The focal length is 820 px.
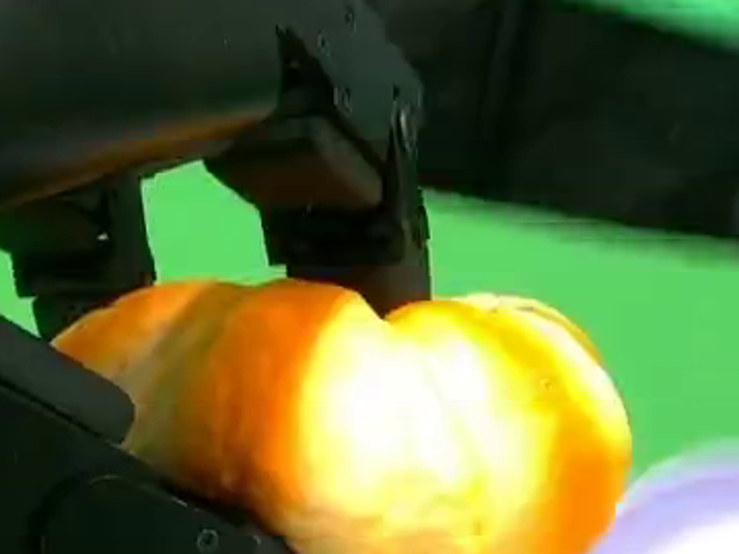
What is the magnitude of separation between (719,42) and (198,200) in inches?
20.07

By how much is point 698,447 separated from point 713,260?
0.196m

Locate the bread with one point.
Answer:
(410, 441)

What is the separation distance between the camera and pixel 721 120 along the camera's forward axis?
753 millimetres

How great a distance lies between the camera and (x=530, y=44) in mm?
795

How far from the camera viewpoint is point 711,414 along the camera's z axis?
288 millimetres

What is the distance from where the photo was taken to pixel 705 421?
0.927 ft

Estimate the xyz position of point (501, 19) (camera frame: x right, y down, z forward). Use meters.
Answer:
(0.121, -0.241, 0.793)

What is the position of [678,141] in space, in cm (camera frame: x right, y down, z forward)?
(27.8, -12.2, 77.3)

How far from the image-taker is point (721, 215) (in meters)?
0.779

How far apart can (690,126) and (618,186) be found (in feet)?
0.269

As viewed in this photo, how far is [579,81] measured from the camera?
0.787 meters

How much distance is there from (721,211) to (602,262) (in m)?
0.420

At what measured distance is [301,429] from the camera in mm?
105

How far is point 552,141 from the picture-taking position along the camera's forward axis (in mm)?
818
